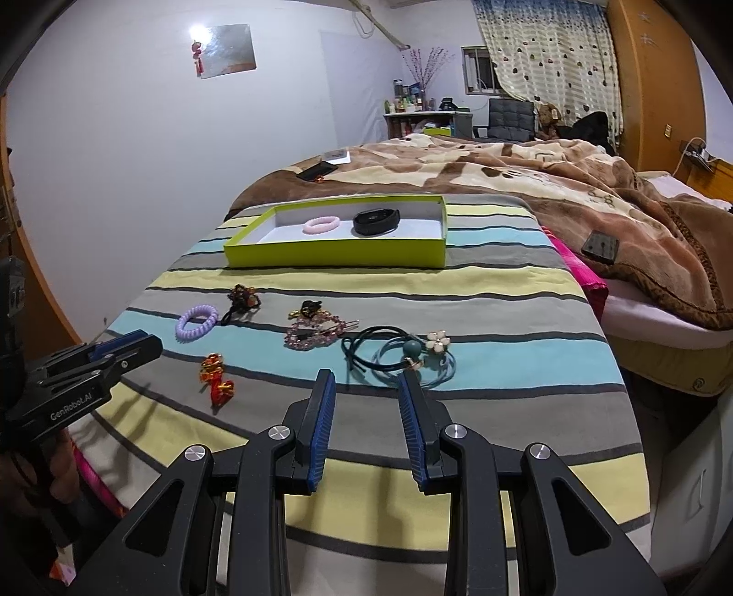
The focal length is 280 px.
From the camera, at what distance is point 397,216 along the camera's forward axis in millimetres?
368

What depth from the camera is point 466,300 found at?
0.238 meters

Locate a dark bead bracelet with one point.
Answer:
(243,298)

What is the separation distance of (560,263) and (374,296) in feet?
0.720

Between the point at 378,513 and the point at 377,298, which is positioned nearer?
the point at 378,513

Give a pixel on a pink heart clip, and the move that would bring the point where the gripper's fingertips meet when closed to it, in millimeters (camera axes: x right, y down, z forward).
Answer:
(315, 333), offset (-40, -16, 93)

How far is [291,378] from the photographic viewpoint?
197mm

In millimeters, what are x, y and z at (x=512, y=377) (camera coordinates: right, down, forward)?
(100, 47, 168)

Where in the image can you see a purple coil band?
(197, 322)

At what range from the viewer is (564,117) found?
1507 mm

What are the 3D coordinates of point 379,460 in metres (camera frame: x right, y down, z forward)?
(0.008, 0.083, 0.138)

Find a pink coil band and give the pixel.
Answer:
(322, 225)

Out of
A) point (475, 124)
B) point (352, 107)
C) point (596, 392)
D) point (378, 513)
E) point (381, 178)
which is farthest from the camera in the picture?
point (475, 124)

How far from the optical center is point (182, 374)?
0.207 metres

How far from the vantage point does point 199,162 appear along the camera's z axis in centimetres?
125.2

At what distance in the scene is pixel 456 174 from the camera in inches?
32.27

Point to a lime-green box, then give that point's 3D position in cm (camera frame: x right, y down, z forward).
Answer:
(339,255), at (-2.7, -5.7, 30.1)

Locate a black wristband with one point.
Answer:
(376, 221)

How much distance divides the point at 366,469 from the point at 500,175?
900 millimetres

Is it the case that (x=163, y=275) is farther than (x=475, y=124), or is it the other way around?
(x=475, y=124)

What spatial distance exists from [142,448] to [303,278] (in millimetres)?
230

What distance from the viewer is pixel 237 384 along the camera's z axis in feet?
0.642

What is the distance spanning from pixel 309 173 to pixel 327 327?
2.958ft
